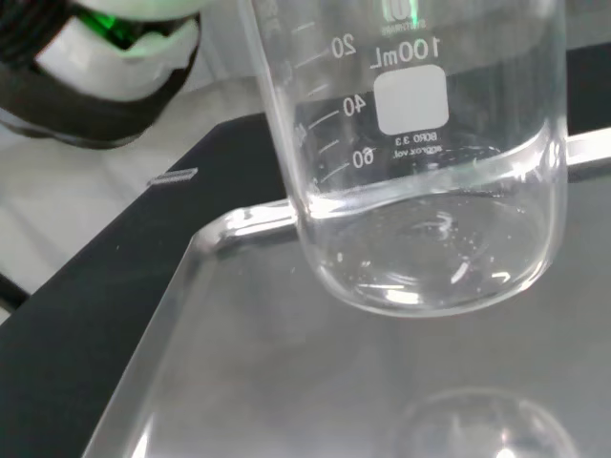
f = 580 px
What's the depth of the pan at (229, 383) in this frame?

25.6 cm.

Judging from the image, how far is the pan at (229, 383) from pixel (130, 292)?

That's roughly 12.8 cm.

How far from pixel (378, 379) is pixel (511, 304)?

About 6.7 cm.

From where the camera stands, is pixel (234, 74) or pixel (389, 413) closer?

That would be pixel (389, 413).

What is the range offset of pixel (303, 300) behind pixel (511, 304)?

It's 4.6 cm deeper.

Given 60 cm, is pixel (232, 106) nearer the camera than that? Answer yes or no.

No.

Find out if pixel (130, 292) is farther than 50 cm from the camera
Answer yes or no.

No.

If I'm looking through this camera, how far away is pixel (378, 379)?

23.3 cm from the camera.

